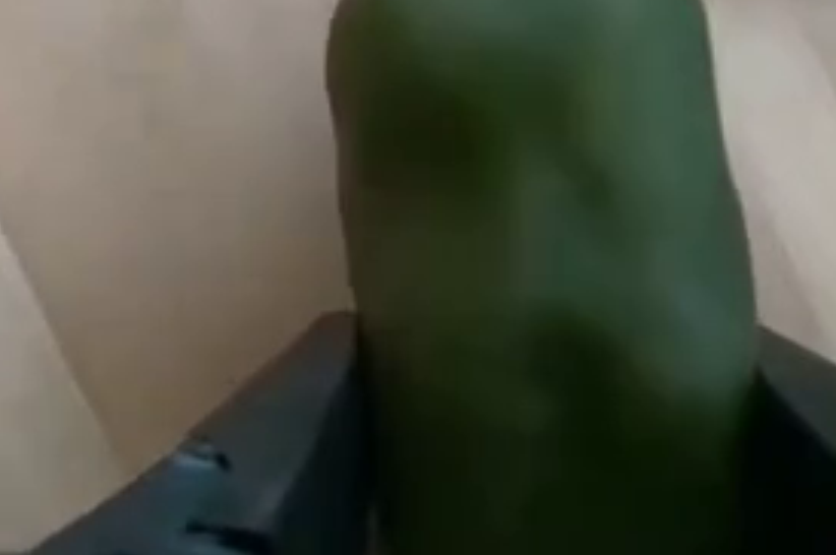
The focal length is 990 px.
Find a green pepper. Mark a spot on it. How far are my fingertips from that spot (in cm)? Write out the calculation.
Where the fingertips would meet: at (523, 369), depth: about 10.9 cm
Green pepper: at (541, 205), depth: about 8.5 cm
Forward = object depth - fingertip depth = 8.5 - 10.9 = -2.4 cm
Right of the fingertips: about -0.1 cm
Down from the fingertips: about -1.8 cm
Total distance = sqrt(forward^2 + right^2 + down^2) = sqrt((-2.4)^2 + (-0.1)^2 + (-1.8)^2) = 3.0 cm
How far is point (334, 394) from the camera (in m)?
0.08
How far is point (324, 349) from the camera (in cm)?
9.4
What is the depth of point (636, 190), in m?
0.09
